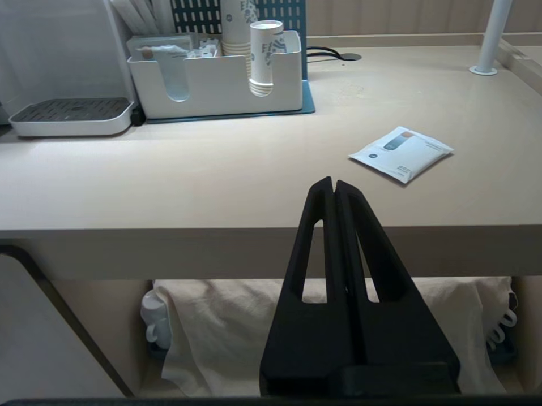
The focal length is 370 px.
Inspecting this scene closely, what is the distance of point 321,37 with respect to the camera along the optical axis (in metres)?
0.93

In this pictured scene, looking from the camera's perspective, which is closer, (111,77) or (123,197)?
(123,197)

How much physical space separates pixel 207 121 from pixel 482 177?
438 millimetres

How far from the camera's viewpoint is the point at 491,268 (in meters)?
0.45

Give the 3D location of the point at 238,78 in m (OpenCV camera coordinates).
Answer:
(-0.051, -0.202, 0.613)

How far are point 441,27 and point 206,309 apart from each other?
86.8cm

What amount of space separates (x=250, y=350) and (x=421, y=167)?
20.13 inches

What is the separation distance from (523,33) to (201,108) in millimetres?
819

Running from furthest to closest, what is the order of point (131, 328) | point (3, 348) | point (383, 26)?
point (383, 26) > point (131, 328) > point (3, 348)

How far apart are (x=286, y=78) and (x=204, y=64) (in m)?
0.13

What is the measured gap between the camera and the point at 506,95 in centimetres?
65.6

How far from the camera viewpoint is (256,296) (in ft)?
2.43

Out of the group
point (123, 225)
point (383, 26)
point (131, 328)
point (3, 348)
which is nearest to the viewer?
point (123, 225)

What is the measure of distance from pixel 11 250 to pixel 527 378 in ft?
2.98

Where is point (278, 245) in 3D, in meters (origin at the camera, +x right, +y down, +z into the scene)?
(0.010, 0.051, 0.443)

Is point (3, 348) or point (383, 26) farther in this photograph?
point (383, 26)

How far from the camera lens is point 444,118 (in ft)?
1.98

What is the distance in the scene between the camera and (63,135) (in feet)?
2.09

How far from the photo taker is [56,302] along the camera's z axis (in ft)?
1.83

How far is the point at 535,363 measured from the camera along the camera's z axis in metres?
0.67

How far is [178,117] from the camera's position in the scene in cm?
65.7

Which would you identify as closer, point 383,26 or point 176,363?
point 176,363

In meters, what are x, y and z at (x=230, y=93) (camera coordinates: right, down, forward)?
(-0.066, -0.183, 0.628)
